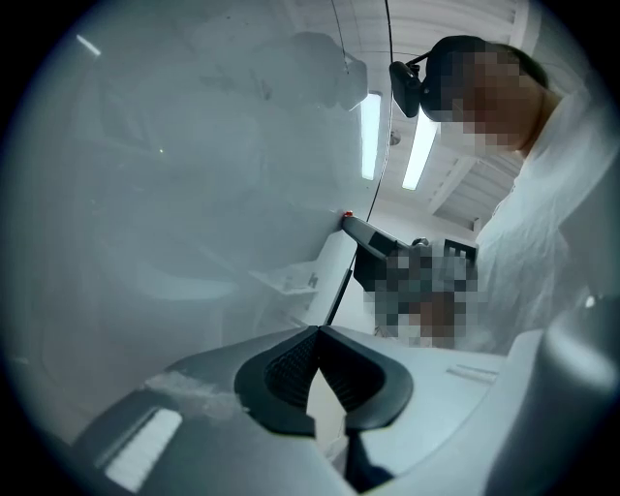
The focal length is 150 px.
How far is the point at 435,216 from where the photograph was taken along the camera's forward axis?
2.35m

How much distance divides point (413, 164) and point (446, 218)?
185.8cm

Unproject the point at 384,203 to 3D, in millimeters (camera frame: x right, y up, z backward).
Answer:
(1375, 862, -2540)

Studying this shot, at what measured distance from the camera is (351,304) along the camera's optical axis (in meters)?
2.17

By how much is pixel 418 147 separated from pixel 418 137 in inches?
4.80

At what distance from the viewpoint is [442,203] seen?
2017 mm

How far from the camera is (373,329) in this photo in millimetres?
2015

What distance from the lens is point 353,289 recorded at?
2.23 meters

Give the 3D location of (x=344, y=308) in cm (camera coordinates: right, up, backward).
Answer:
(51.5, -93.2, -217.0)

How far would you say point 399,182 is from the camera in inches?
85.11

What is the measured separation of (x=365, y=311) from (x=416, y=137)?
7.602ft

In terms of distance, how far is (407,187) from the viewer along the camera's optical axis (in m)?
1.64

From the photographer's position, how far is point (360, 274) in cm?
22.0

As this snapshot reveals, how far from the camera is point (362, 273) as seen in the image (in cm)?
21.7

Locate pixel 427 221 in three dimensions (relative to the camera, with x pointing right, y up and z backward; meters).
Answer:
(2.184, 0.527, -2.303)
